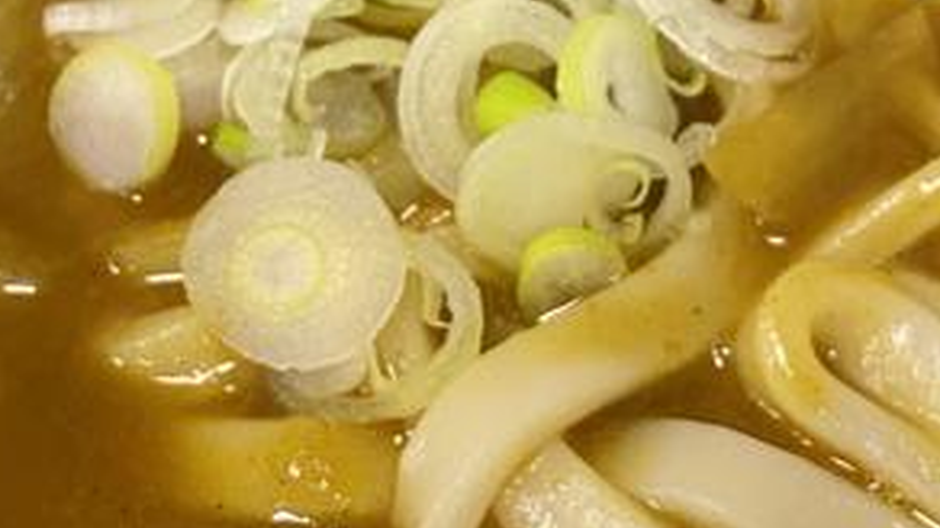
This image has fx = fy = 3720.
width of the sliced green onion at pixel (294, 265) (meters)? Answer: I'd estimate 0.017 meters.
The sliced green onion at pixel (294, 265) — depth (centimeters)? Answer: The sliced green onion at pixel (294, 265) sits about 29.2 centimeters away.
